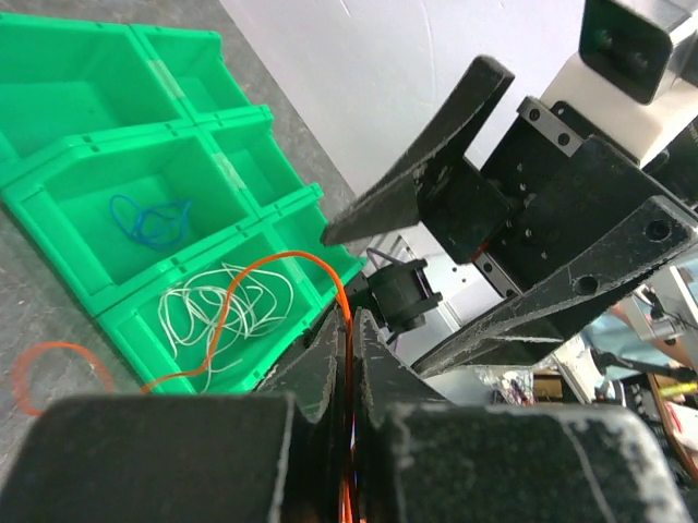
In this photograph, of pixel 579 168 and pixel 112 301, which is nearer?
pixel 579 168

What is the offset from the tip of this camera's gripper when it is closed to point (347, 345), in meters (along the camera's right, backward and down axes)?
(0.000, 0.039, 0.002)

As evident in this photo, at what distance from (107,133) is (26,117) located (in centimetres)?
10.2

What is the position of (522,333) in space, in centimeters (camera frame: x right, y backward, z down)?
(7.6, -19.5, 3.3)

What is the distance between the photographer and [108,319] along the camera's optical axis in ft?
1.125

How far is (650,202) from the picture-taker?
16.2 cm

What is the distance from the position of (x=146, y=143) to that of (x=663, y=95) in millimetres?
387

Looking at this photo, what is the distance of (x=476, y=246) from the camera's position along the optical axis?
0.790ft

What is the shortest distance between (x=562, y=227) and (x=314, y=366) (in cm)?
15.9

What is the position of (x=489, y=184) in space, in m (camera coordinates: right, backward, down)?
(0.071, -0.227, -0.041)

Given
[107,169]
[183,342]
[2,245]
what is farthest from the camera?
[183,342]

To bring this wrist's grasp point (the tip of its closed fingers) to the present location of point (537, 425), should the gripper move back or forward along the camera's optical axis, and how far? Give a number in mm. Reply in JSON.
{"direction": "back", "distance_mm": 117}

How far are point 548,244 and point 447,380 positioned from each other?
23.68 inches

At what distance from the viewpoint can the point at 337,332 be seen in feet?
0.388

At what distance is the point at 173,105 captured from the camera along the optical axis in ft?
1.432

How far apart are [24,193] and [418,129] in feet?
1.966

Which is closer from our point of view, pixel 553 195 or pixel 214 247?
pixel 553 195

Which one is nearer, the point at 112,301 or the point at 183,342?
the point at 112,301

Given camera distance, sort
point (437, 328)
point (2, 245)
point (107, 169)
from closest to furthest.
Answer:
1. point (2, 245)
2. point (107, 169)
3. point (437, 328)

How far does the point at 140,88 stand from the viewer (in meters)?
0.443

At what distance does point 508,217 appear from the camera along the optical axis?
224 millimetres

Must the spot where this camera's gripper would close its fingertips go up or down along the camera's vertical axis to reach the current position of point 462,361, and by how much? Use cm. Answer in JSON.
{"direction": "down", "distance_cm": 2.4}

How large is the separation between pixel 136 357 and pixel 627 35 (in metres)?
0.378

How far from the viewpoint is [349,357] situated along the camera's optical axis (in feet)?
0.334

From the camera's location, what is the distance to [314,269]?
621mm

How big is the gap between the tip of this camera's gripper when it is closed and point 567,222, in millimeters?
120

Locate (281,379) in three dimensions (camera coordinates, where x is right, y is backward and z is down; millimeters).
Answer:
(-15, -85, 23)
